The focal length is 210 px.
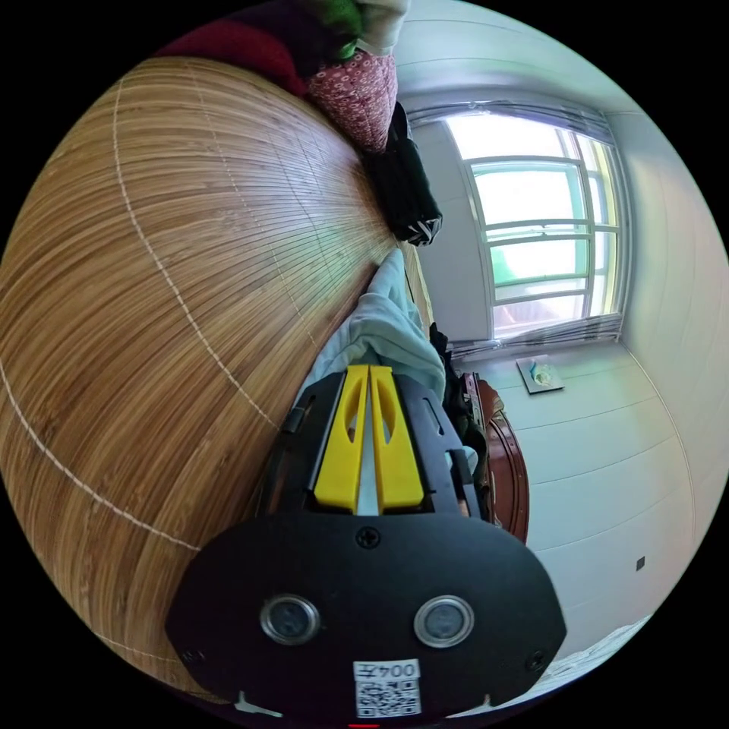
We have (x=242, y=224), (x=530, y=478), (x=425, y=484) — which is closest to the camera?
(x=425, y=484)

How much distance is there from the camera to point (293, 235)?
136 mm

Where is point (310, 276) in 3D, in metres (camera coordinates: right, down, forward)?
(-0.047, -0.076, 0.156)

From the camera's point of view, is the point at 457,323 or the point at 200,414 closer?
the point at 200,414

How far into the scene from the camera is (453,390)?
0.89m

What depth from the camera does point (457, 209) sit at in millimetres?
1512

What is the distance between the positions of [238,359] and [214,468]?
51 millimetres

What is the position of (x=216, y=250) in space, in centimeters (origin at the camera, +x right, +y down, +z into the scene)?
(-7.4, -5.8, 7.6)

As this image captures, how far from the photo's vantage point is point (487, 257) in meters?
1.73

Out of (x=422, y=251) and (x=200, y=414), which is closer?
(x=200, y=414)

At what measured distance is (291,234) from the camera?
0.438 ft

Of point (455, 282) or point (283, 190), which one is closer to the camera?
point (283, 190)

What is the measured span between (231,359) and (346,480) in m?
0.07

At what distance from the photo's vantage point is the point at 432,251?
71.52 inches

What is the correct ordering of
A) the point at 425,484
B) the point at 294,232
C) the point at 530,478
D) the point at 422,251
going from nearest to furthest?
the point at 425,484 → the point at 294,232 → the point at 530,478 → the point at 422,251

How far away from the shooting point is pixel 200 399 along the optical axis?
0.07 metres

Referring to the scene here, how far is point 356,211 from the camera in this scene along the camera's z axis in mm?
272

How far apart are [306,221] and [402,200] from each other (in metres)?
0.39

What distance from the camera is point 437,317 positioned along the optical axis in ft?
7.33

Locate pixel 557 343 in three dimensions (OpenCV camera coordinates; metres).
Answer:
(2.236, -0.334, 1.921)

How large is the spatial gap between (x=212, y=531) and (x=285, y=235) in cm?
18.0

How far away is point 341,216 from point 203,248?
210mm

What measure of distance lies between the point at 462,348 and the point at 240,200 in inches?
100.24
